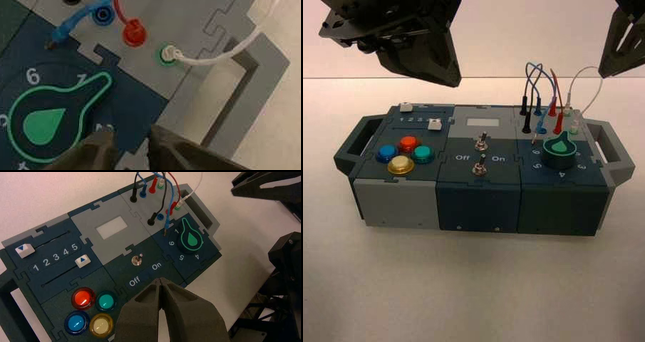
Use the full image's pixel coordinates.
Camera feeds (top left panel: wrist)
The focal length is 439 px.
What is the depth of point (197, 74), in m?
0.255
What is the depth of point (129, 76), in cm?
25.7
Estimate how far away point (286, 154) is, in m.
0.328
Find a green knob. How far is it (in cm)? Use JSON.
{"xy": [49, 122], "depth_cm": 23.5}
